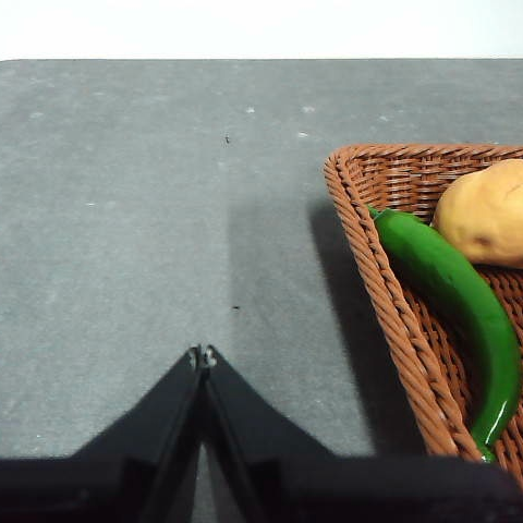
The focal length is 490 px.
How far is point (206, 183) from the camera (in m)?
0.421
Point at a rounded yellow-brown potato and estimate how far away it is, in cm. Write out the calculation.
Location: (488, 215)
Edge pixels: (487, 168), (487, 263)
Span in pixels = 263 - 168 = 95 px
Actual span ≈ 5.9 cm
Distance = focal length × actual span / span in pixels = 490 × 5.9 / 95 = 30.4 cm
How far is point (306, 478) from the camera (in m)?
0.053
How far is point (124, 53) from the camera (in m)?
0.699
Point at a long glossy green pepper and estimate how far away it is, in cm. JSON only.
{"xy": [429, 264], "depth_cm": 27.6}
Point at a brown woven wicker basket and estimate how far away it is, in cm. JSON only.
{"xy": [405, 177], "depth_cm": 33.2}
